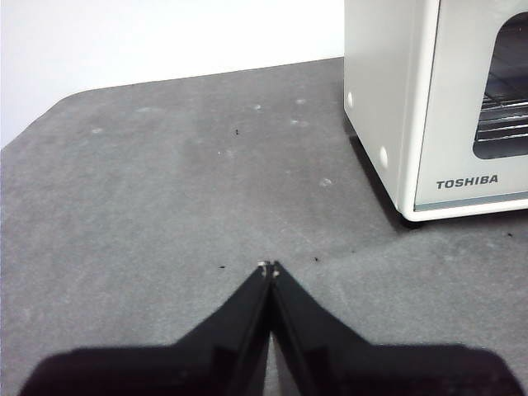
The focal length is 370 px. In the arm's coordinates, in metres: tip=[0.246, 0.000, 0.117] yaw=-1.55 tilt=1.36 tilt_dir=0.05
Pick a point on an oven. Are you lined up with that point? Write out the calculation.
Oven: at (437, 107)
Going straight down, the gripper lands: below the picture
Error right in the picture ≈ 0.097 m
Error up in the picture ≈ 0.122 m
Picture right, in the arm's axes = (cos(yaw), sin(yaw)) = (cos(-1.55), sin(-1.55)) = (0.021, -1.000)
Picture up, in the arm's axes = (-sin(yaw), cos(yaw)) = (1.000, 0.021)
Move = error right * picture right + error up * picture up = 0.097 * (0.021, -1.000) + 0.122 * (1.000, 0.021) = (0.124, -0.094) m
Target = tip + move = (0.246, 0.000) + (0.124, -0.094) = (0.370, -0.094) m
Length of the move = sqrt(0.124^2 + (-0.094)^2) = 0.156 m
Lined up (within 0.02 m)? 0.156 >= 0.02, so no
